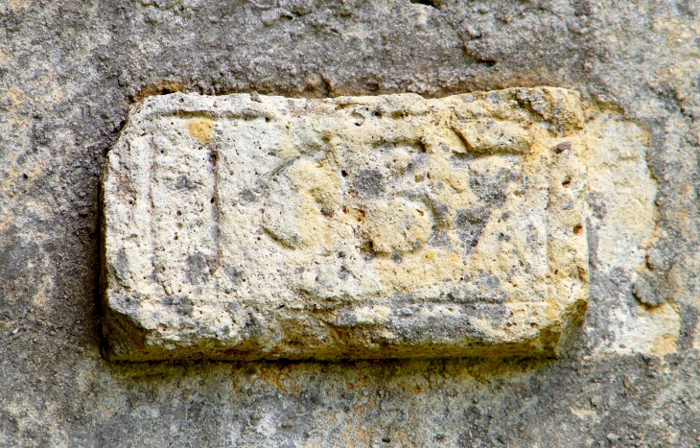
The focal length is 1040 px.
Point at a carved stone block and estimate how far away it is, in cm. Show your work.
Pixel: (344, 225)
Endpoints: (106, 237), (582, 218)
Size in pixels = √((582 - 106)² + (237 - 218)²) = 476 px
Physical size ≈ 31.0 cm
Depth = focal length × physical size / size in pixels = 1040 × 31.0 / 476 = 67.7 cm
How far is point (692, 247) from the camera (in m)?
0.722
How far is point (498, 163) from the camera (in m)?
0.688
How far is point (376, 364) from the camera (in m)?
0.717
